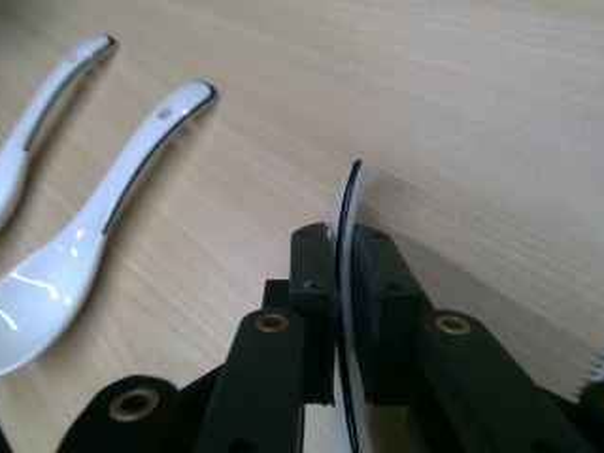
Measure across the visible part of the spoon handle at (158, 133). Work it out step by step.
Physical size ≈ 7.0 cm
Opposite edges: (85, 227), (200, 82)
Size in pixels = √((200 − 85)² + (227 − 82)²) = 185 px
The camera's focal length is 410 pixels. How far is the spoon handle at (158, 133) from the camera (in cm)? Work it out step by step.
Distance from the camera = focal length × physical size / size in pixels = 410 × 7.0 / 185 = 15.5 cm
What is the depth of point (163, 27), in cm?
18.7
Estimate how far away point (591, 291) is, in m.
0.092
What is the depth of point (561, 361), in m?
0.091
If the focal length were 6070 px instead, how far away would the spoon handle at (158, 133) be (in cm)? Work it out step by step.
Distance from the camera = focal length × physical size / size in pixels = 6070 × 7.0 / 185 = 229.7 cm
